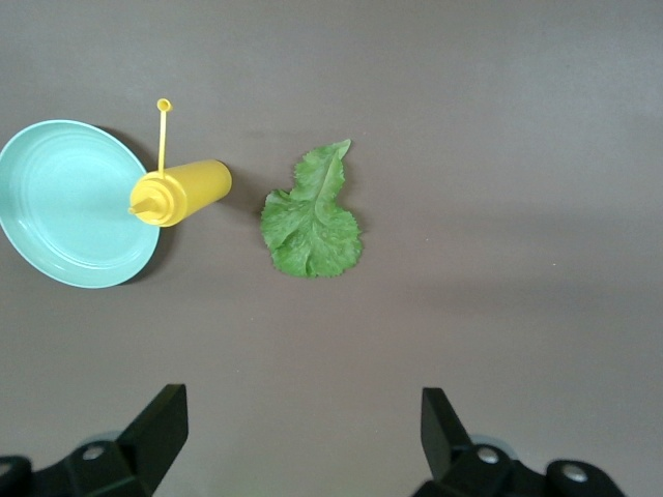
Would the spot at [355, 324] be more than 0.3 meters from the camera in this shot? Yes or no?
yes
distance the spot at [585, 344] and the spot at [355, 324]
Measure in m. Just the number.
0.296
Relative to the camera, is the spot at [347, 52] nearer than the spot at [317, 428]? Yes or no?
yes
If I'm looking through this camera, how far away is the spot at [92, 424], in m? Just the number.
0.588
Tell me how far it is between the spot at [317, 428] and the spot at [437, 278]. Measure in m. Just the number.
0.277
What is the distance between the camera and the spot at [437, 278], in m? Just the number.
0.494
